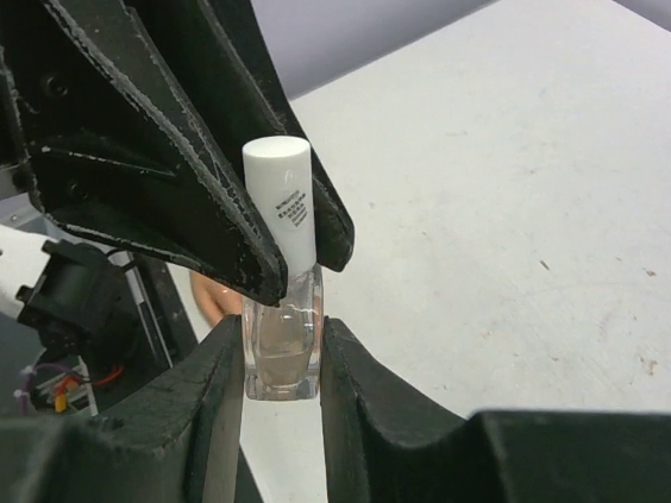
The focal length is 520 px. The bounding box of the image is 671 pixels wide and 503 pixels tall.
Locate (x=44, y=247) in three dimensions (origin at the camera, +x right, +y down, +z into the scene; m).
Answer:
(-0.249, -0.003, 0.422)

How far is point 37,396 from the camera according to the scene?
51.2 centimetres

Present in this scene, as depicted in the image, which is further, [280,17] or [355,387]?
[280,17]

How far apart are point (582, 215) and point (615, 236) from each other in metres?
0.038

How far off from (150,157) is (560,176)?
1.833 feet

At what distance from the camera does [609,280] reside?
1.694 feet

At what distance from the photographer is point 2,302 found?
403 mm

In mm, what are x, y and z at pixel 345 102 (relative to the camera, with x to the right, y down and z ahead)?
(12, -204, 716)

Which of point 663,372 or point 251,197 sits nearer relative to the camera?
point 251,197

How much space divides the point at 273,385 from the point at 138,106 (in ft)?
0.251

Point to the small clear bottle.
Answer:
(278, 362)

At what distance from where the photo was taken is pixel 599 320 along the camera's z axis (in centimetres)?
49.5

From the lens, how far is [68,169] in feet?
0.443

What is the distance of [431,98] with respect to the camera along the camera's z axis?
0.698 meters

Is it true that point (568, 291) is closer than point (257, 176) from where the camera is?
No

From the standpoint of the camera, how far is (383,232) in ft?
1.912

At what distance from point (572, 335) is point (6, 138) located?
0.481 metres

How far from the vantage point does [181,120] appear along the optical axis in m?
0.113
